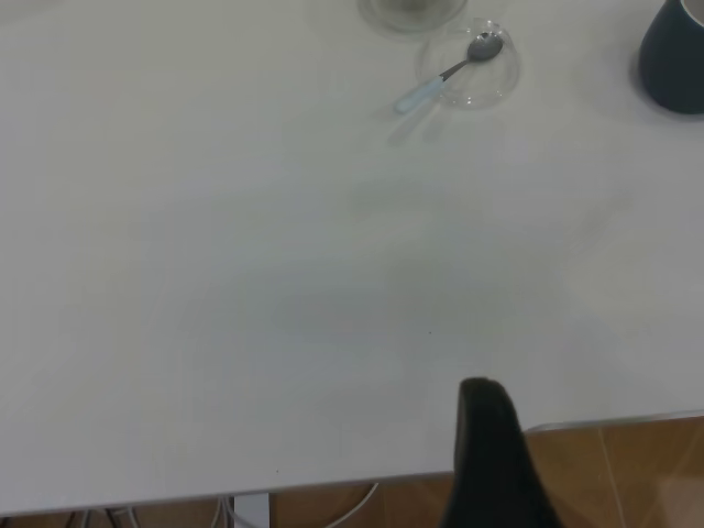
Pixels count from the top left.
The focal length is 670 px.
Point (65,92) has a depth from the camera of 23 in.
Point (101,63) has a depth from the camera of 24 in.
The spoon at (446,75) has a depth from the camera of 23 in.
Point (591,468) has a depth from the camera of 47 in.
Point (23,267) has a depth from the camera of 21 in.
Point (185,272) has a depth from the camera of 20 in.
